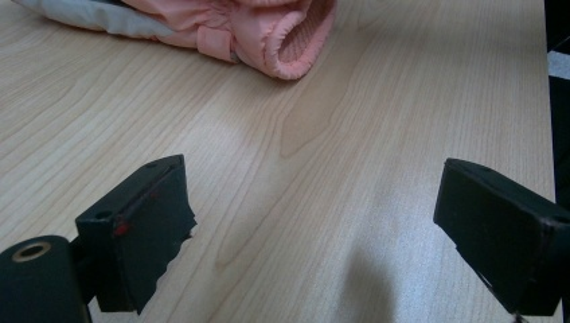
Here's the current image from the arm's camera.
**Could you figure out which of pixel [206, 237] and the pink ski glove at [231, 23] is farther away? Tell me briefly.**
The pink ski glove at [231, 23].

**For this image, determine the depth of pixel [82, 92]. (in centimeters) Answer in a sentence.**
I'd say 16.5 centimetres.

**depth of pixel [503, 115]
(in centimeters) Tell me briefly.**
Estimated at 17.1 centimetres.

